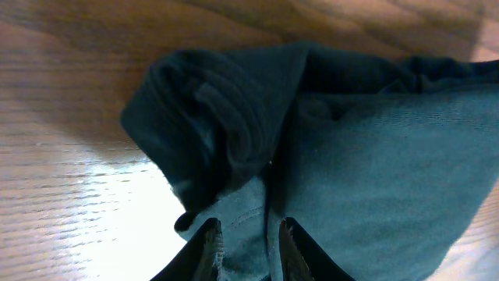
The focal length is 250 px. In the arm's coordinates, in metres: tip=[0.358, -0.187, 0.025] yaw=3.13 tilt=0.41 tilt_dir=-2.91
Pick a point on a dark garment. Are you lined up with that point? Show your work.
Dark garment: pixel (340, 140)
Spot straight below the gripper: (237, 210)
Error right in the picture ≈ 0.041 m
Error up in the picture ≈ 0.029 m
Picture right, in the arm's axes = (cos(yaw), sin(yaw)) = (cos(3.13), sin(3.13)) = (-1.000, 0.012)
Picture up, in the arm's axes = (-sin(yaw), cos(yaw)) = (-0.012, -1.000)
Move = error right * picture right + error up * picture up = 0.041 * (-1.000, 0.012) + 0.029 * (-0.012, -1.000) = (-0.041, -0.029) m
Target = tip + move = (0.358, -0.187) + (-0.041, -0.029) = (0.317, -0.216) m
Length of the move = sqrt((-0.041)^2 + (-0.029)^2) = 0.050 m
Lined up (within 0.02 m)? 0.050 >= 0.02, so no
